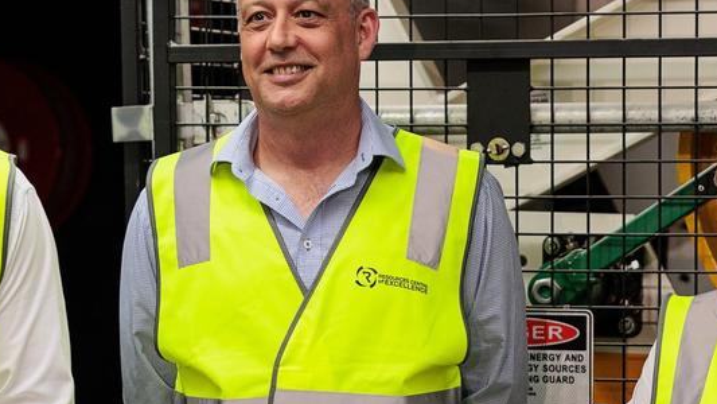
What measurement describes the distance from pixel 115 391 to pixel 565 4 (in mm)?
2940

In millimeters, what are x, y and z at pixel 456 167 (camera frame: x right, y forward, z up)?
(148, 2633, 52)

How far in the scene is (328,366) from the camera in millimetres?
2482

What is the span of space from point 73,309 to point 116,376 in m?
0.30

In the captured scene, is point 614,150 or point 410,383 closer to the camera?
point 410,383

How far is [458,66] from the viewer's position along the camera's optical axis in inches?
134

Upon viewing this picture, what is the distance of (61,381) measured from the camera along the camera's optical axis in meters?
2.53

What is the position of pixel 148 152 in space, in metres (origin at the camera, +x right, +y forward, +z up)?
(-0.39, 3.19, 0.09)

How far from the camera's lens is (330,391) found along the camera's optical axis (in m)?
2.47

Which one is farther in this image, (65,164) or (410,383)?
(65,164)

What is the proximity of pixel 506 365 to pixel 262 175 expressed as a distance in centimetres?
46

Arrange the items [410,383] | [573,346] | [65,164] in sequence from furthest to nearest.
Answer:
[65,164]
[573,346]
[410,383]

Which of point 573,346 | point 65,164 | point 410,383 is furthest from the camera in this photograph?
point 65,164

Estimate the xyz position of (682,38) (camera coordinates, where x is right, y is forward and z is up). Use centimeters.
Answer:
(54, 295, 27)

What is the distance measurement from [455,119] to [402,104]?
4.8 inches

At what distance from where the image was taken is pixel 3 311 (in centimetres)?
253

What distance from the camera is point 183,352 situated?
255cm

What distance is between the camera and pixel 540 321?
3.04m

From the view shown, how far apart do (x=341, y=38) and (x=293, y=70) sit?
88 millimetres

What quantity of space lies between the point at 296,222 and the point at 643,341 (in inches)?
36.8

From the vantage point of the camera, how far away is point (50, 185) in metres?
6.30

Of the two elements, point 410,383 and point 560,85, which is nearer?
point 410,383

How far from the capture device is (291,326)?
8.22 feet
